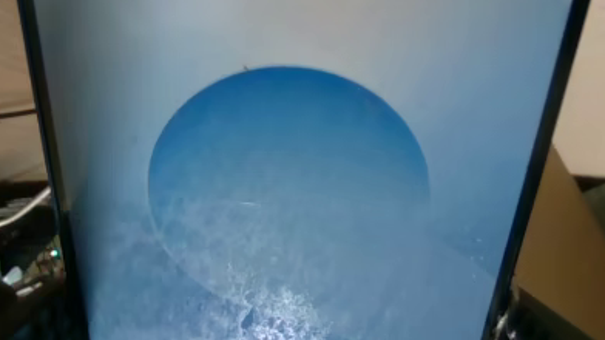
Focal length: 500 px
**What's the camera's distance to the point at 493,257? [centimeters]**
8 centimeters

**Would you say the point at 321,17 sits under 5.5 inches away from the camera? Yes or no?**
yes

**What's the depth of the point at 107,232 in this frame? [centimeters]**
8 centimeters

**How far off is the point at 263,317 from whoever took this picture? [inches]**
3 inches

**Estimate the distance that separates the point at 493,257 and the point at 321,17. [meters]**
0.05 meters

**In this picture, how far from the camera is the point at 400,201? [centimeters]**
8 centimeters

